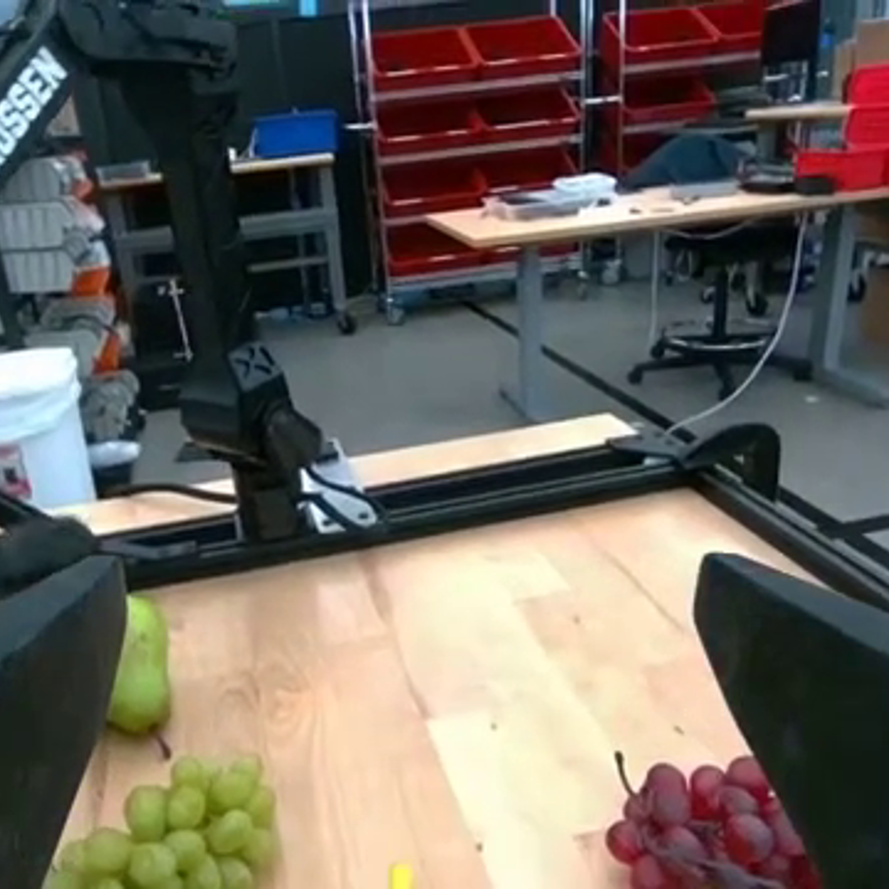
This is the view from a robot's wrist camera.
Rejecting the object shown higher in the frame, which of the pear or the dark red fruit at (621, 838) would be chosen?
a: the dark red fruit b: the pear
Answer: a
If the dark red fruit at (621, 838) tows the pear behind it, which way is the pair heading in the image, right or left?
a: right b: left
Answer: a
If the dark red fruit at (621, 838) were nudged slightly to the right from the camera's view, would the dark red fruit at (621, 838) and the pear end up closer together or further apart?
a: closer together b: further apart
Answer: b
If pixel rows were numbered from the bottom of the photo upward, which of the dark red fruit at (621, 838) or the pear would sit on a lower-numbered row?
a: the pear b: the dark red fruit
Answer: b
